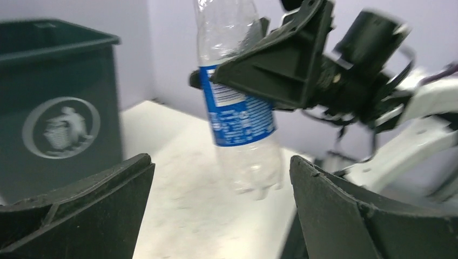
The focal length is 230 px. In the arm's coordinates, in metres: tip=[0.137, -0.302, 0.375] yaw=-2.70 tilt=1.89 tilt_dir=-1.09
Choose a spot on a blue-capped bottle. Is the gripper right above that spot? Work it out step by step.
Blue-capped bottle: at (241, 116)
Spot straight below the gripper: below the picture
Gap right in the picture ≈ 0.017 m
Gap up in the picture ≈ 0.063 m
Picture right, in the arm's axes = (cos(yaw), sin(yaw)) = (cos(-2.70), sin(-2.70)) = (-0.904, -0.427)
Picture up, in the arm's axes = (-sin(yaw), cos(yaw)) = (0.427, -0.904)
Move = gap right × picture right + gap up × picture up = 0.017 × (-0.904, -0.427) + 0.063 × (0.427, -0.904) = (0.012, -0.064) m
Target = tip + move = (0.137, -0.302) + (0.012, -0.064) = (0.149, -0.366) m
Length of the move = √(0.012² + (-0.064)²) = 0.065 m
Lined up (within 0.02 m)? 0.065 ≥ 0.02, so no
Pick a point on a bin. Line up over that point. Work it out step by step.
Bin: at (61, 145)
Spot straight below the gripper: below the picture
Gap right in the picture ≈ -0.307 m
Gap up in the picture ≈ 0.250 m
Picture right, in the arm's axes = (cos(yaw), sin(yaw)) = (cos(-2.70), sin(-2.70)) = (-0.904, -0.427)
Picture up, in the arm's axes = (-sin(yaw), cos(yaw)) = (0.427, -0.904)
Move = gap right × picture right + gap up × picture up = -0.307 × (-0.904, -0.427) + 0.250 × (0.427, -0.904) = (0.384, -0.095) m
Target = tip + move = (0.137, -0.302) + (0.384, -0.095) = (0.521, -0.397) m
Length of the move = √(0.384² + (-0.095)²) = 0.396 m
Lined up before moving (within 0.02 m)? 0.396 ≥ 0.02, so no
